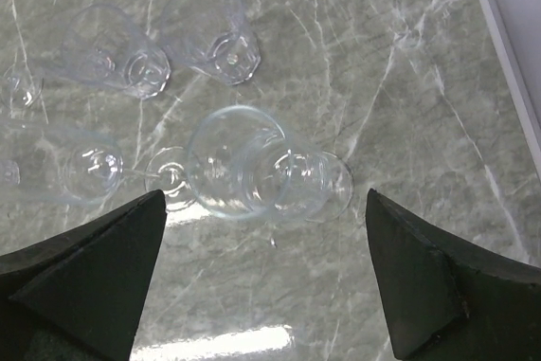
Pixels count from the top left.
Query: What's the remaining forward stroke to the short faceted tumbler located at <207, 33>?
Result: 30.6 centimetres
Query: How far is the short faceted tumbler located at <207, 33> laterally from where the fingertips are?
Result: 7.8 centimetres left
